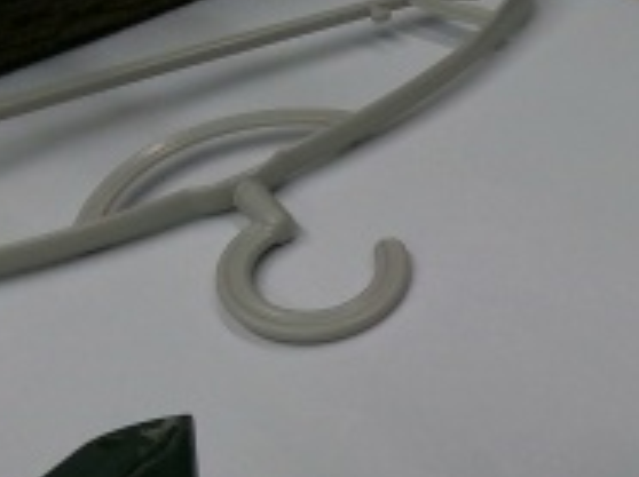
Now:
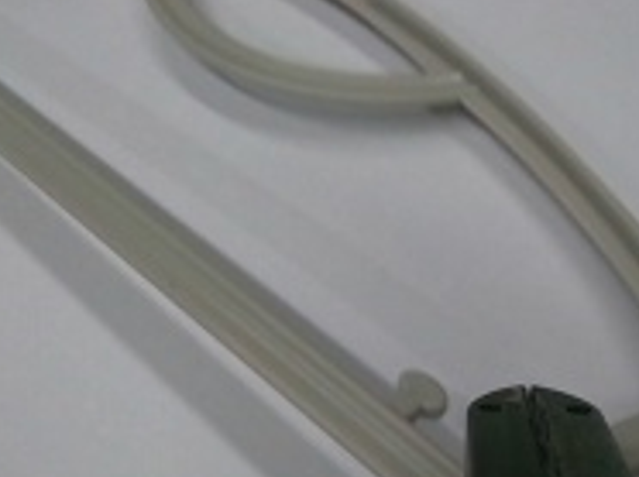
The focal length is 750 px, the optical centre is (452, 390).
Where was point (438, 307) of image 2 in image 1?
out of view
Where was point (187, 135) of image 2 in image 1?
out of view
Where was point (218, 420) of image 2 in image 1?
out of view
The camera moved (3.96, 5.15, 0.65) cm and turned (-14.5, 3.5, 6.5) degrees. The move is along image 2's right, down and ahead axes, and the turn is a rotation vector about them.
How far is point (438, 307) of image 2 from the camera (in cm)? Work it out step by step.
Match in image 1: out of view, so can't triangulate
Estimated depth ≈ 16.2 cm
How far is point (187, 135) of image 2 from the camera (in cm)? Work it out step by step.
Match in image 1: out of view, so can't triangulate
Estimated depth ≈ 19.0 cm
